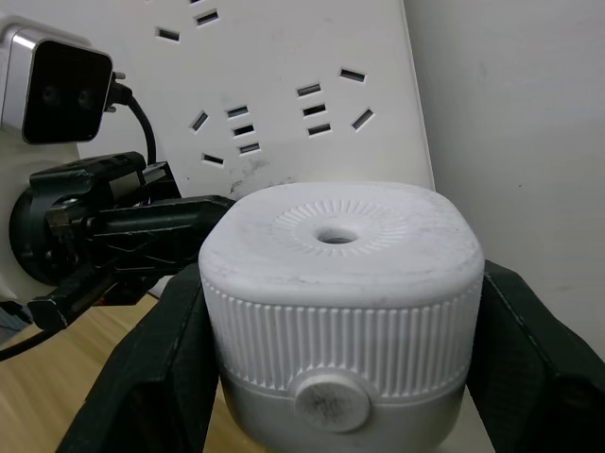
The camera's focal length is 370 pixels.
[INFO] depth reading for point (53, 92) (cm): 12.7
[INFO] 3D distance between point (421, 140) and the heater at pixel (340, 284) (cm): 7.2
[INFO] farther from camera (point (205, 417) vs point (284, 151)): point (284, 151)
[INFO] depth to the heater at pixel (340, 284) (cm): 6.0
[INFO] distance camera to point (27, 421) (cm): 37.9
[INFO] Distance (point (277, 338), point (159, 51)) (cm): 9.8
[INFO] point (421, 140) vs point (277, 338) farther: point (421, 140)
